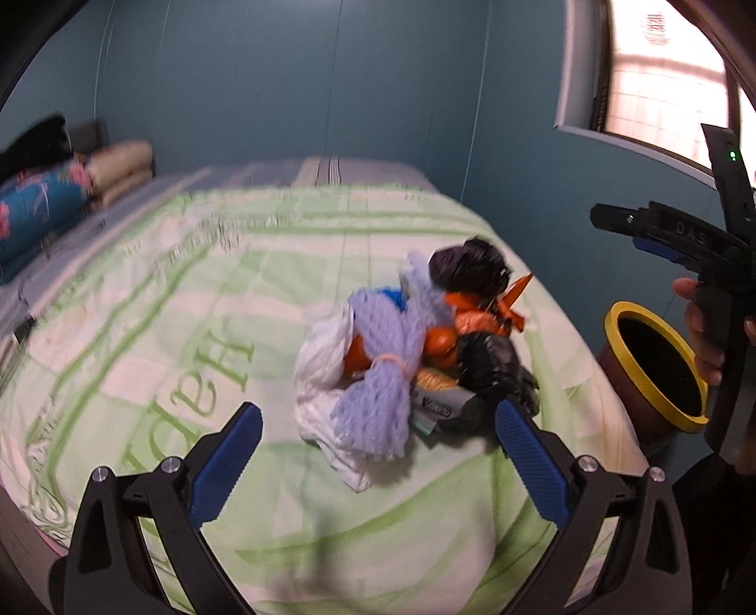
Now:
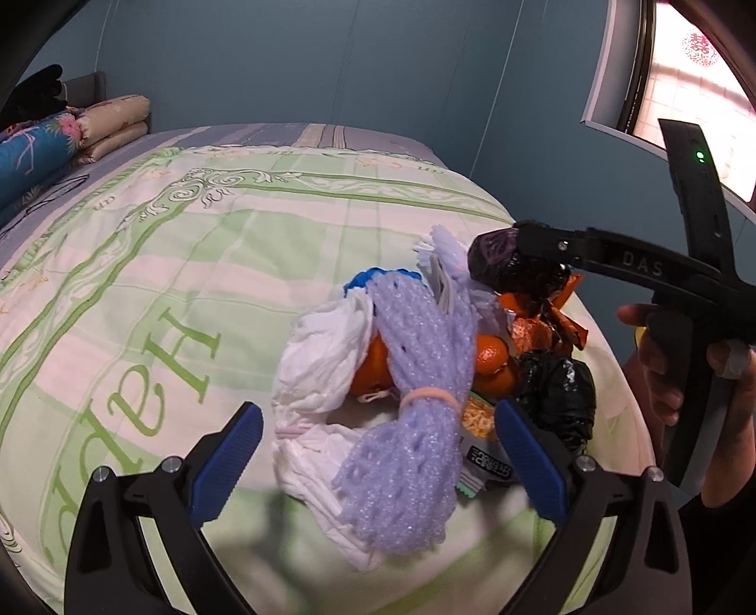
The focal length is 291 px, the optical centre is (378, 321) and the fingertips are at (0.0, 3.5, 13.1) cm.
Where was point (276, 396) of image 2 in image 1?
[297, 375]
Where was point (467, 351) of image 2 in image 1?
[413, 334]
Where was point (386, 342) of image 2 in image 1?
[360, 333]
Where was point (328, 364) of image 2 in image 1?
[327, 350]
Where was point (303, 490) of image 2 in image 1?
[315, 432]
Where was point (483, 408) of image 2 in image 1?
[431, 372]
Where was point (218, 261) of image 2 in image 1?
[244, 294]
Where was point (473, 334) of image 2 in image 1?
[419, 324]
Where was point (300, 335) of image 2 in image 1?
[310, 336]
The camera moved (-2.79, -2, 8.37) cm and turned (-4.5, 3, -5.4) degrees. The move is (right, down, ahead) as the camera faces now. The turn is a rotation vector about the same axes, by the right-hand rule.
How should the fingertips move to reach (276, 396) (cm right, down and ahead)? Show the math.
Match in image 1: (297, 375)
Lens distortion: small
Corrected for the turn = (297, 375) rotated by (4.5, -3, 5.4) degrees = (278, 344)
Parallax in y = 344 - 396 = -52 px
Pixels from centre = 344 - 321 = 23 px
Depth = (focal length * move down - pixels from centre * move ahead) / parallax = (291 * (-2) - 23 * 8.37) / (-52) = (-582 - 192.51) / (-52) = -774.51 / (-52) = 14.9 cm
Right of the camera: about -5.6 cm
Down from the camera: about 4.1 cm
Offset = (right, down, depth) - fingertips = (-5.6, 4.1, 14.9) - (0.0, 3.5, 13.1) = (-5.6, 0.6, 1.8) cm
Between the fingers? no
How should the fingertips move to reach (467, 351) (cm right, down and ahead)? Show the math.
Match in image 1: (413, 334)
Lens distortion: small
Corrected for the turn = (413, 334) rotated by (4.5, -3, 5.4) degrees = (397, 314)
Parallax in x = 397 - 467 = -70 px
Pixels from centre = 397 - 378 = 19 px
Depth = (focal length * move right - pixels from centre * move ahead) / parallax = (291 * (-2.79) - 19 * 8.37) / (-70) = (-811.89 - 159.03) / (-70) = -970.92 / (-70) = 13.9 cm
Right of the camera: about 4.4 cm
Down from the camera: about 1.5 cm
Offset = (right, down, depth) - fingertips = (4.4, 1.5, 13.9) - (0.0, 3.5, 13.1) = (4.4, -2.0, 0.8) cm
Between the fingers? maybe
